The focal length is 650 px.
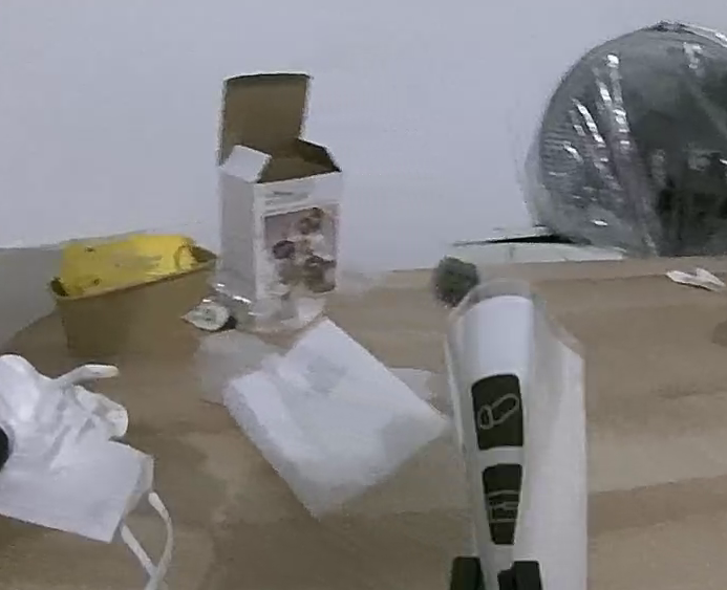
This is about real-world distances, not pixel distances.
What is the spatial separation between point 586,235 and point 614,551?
0.750 meters

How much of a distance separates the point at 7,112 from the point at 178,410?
1.987 ft

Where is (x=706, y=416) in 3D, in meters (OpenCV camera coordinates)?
(0.213, 0.072, 0.355)

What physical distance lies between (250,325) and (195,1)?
52.5 centimetres

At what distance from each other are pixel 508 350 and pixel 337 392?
0.752 ft

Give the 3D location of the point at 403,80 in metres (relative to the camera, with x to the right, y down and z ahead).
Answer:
(0.047, -0.314, 0.901)

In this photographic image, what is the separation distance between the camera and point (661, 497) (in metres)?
0.287

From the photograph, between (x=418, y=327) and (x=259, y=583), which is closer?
(x=259, y=583)

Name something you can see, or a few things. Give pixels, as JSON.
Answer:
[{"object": "clear plastic sleeve", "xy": [529, 430]}]

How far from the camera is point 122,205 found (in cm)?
85.7

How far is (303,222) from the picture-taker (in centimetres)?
60.8

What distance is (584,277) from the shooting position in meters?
0.649

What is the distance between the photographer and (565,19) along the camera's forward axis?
0.910 m

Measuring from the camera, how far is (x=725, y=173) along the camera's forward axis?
2.454 ft

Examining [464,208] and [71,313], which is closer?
[71,313]

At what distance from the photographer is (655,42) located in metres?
0.849

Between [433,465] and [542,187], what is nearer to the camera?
[433,465]

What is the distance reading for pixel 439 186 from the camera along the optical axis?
964 millimetres
